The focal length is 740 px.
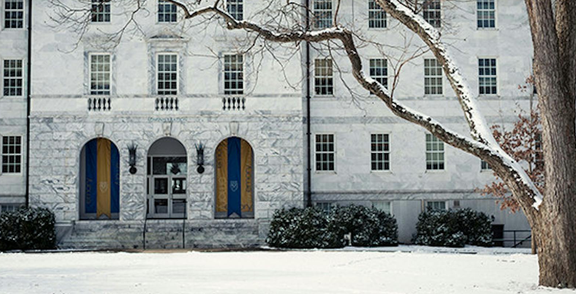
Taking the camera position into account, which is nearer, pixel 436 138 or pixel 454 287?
pixel 454 287

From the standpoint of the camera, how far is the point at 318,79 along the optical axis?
31.0 m

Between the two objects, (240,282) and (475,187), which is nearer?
(240,282)

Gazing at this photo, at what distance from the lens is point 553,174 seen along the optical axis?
1286cm

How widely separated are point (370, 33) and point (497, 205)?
8.81 metres

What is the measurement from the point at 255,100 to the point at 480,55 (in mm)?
9736

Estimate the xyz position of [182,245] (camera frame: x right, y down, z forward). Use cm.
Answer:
(-397, 370, 2784)

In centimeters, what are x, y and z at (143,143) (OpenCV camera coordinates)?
(-570, -14, 2929)

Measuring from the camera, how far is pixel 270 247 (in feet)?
89.5

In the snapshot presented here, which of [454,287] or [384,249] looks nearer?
[454,287]

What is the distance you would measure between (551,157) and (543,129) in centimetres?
62

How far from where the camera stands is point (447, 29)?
100 ft

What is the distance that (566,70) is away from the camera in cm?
1335

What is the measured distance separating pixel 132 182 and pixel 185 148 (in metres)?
2.59

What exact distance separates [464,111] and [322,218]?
14.1 metres

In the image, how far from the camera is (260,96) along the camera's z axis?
2958cm

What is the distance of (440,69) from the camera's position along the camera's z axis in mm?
31103

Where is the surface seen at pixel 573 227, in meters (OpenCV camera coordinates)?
(4.85, 1.36, 12.67)

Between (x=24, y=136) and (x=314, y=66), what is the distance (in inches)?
480

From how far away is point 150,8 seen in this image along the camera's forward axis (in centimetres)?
2974

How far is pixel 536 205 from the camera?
516 inches
